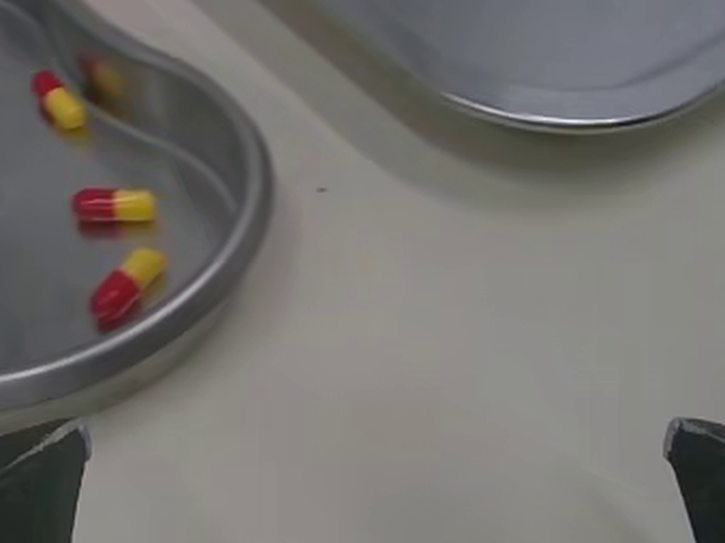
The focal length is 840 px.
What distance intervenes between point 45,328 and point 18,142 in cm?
5.9

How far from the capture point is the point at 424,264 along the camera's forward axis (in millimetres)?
193

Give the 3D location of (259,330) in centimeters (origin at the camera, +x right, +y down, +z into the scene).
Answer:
(-2.2, 1.3, 18.0)

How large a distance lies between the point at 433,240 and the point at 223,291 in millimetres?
57

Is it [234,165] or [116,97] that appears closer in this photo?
[234,165]

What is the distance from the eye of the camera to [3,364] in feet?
0.551

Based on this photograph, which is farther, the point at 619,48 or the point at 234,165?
the point at 619,48

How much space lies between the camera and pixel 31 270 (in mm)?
185

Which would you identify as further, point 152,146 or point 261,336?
point 152,146

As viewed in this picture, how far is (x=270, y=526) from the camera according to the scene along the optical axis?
153 mm

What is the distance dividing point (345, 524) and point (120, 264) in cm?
7.8

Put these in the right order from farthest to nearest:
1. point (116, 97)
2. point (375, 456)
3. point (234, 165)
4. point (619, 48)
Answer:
point (619, 48) > point (116, 97) > point (234, 165) > point (375, 456)

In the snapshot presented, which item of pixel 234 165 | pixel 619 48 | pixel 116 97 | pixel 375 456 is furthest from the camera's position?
pixel 619 48

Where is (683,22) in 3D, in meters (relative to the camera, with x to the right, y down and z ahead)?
(0.092, -0.071, 0.257)

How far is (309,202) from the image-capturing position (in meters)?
0.203

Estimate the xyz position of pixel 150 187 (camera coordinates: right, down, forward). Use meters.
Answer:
(-0.050, -0.020, 0.201)

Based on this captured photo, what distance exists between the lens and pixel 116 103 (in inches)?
8.30

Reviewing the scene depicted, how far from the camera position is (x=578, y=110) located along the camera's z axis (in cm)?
19.1

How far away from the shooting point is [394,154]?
0.214 m

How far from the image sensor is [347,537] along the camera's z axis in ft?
0.502

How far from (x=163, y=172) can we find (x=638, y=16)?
147mm

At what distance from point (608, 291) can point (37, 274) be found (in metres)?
0.127

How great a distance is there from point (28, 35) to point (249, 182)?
102mm
